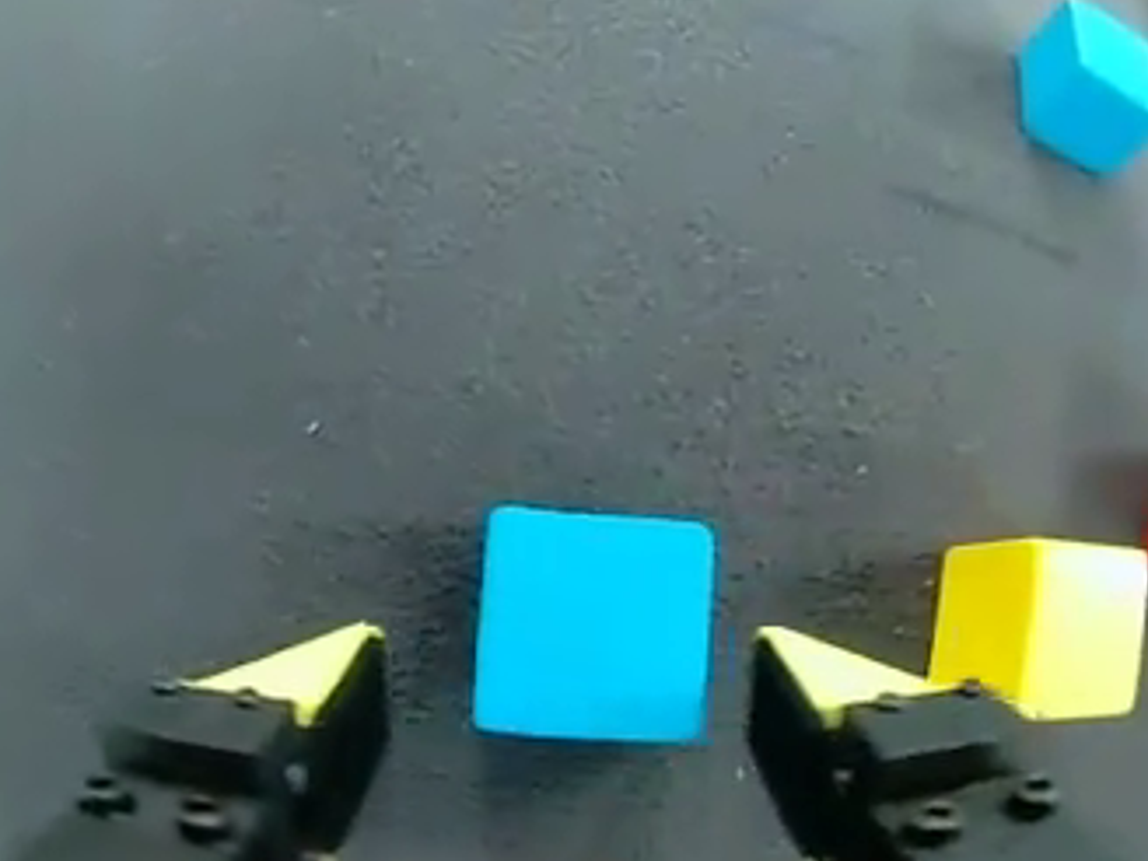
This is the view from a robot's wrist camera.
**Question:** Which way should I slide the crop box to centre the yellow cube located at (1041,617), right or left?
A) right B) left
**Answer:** A

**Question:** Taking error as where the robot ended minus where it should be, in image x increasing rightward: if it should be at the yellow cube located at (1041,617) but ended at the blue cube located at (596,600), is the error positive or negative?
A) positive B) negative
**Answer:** B

